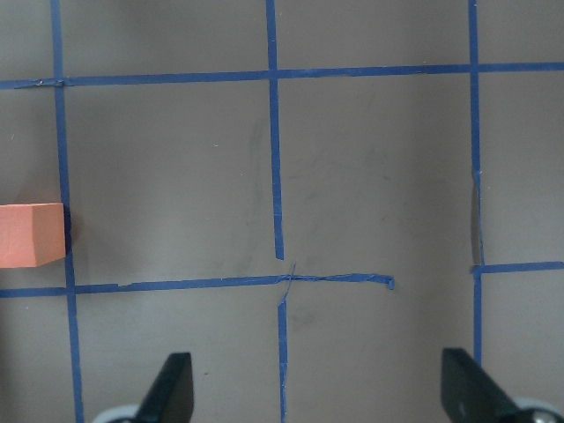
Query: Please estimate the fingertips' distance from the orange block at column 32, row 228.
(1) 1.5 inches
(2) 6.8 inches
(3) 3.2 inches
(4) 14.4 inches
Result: (4) 14.4 inches
